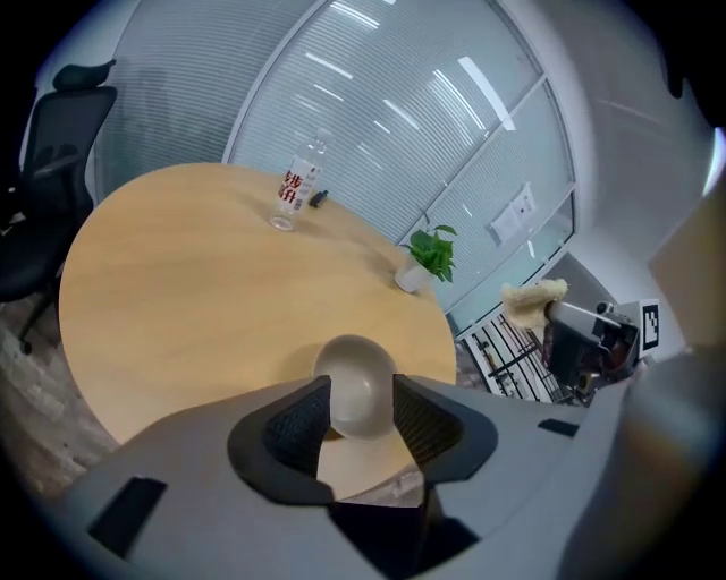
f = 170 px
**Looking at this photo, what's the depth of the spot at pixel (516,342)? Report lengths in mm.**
approx. 1796 mm

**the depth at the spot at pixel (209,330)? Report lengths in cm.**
approx. 15.1 cm

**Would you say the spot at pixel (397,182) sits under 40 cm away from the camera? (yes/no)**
no

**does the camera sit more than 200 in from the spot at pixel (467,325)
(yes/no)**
no

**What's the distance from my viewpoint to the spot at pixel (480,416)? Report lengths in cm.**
approx. 5.0 cm

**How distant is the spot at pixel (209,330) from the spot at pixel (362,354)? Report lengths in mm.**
approx. 185 mm

